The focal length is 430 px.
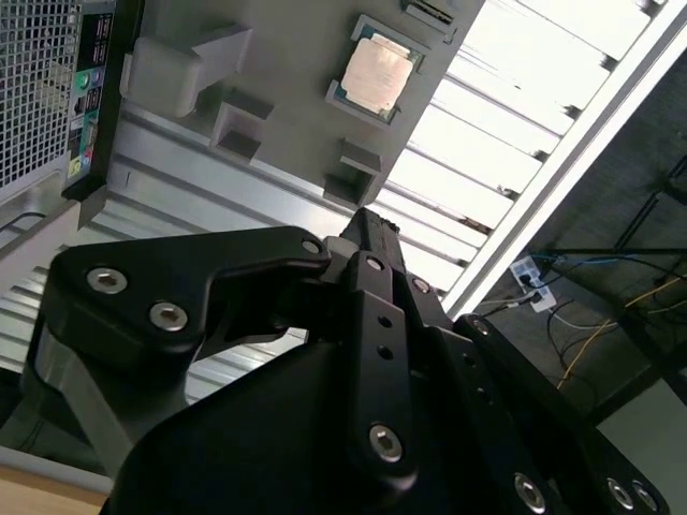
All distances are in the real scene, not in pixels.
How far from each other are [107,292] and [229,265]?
2.6 centimetres

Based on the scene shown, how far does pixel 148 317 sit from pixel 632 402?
6.617 ft

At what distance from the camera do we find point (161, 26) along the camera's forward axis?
306mm

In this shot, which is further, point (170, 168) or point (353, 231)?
point (170, 168)

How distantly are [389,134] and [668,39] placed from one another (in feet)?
0.687

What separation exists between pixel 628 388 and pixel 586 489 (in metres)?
1.938

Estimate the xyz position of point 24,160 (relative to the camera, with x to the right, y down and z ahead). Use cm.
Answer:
(-19.9, -5.9, 26.2)

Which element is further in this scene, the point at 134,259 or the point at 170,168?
the point at 170,168

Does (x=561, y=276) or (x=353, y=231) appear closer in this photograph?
(x=353, y=231)

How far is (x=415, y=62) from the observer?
0.305 meters

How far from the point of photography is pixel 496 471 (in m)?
0.066

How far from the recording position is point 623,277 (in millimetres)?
1355

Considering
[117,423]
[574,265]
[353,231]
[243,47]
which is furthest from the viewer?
[574,265]

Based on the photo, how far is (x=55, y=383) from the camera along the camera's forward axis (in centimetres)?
7.6

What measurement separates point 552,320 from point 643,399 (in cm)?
53.6

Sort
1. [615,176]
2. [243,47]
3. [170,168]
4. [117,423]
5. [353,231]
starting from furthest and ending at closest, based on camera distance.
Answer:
[615,176] > [170,168] > [243,47] > [353,231] > [117,423]

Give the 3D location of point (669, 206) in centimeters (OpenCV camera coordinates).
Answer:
(94.9, -14.2, 121.8)

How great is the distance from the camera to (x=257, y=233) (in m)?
0.106

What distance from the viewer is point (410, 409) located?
71mm

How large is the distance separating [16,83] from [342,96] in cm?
20.0

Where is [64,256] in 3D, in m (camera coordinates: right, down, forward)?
(-0.047, 0.000, 0.072)

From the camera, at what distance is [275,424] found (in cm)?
6.6

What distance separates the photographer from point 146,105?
0.661 ft
